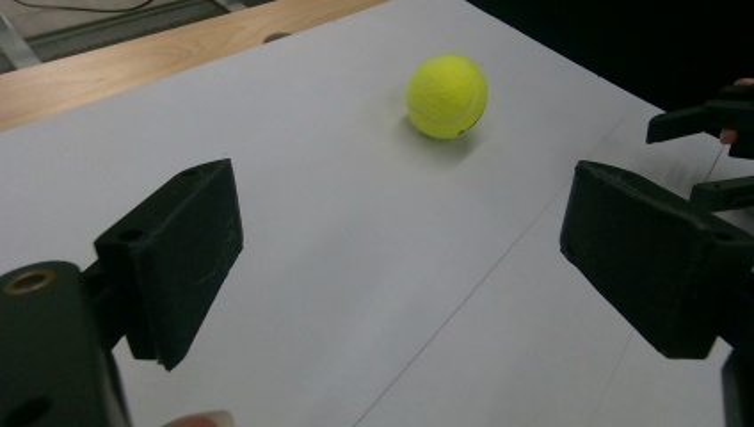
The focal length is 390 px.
The width of the tennis ball @ <447, 91> is 2.4 inches.
The tennis ball @ <447, 91> is at a depth of 11.3 inches.
